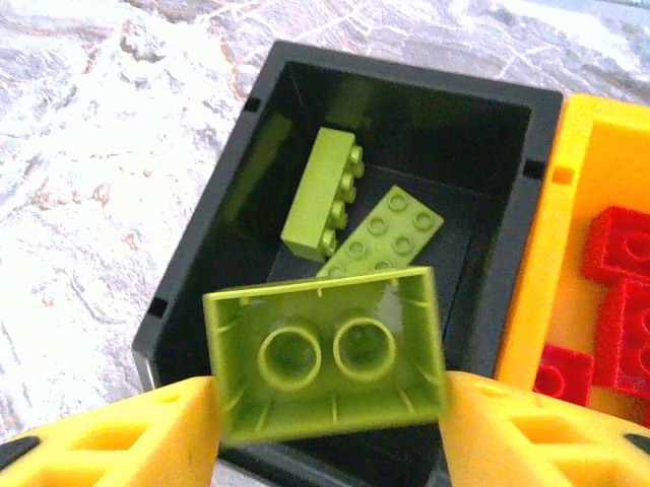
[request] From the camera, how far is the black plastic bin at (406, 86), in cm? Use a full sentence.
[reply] The camera is separated from the black plastic bin at (406, 86) by 16.1 centimeters.
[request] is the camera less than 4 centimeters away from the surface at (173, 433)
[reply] No
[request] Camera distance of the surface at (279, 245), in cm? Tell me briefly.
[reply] The depth of the surface at (279, 245) is 21.8 centimeters.
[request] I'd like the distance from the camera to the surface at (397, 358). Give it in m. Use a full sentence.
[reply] From where the picture was taken, the surface at (397, 358) is about 0.097 meters away.
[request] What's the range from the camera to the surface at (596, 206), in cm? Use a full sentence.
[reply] The z-distance from the camera to the surface at (596, 206) is 18.8 centimeters.
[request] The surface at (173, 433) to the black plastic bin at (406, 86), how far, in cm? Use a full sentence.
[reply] The actual distance between the surface at (173, 433) and the black plastic bin at (406, 86) is close to 14.7 centimeters.
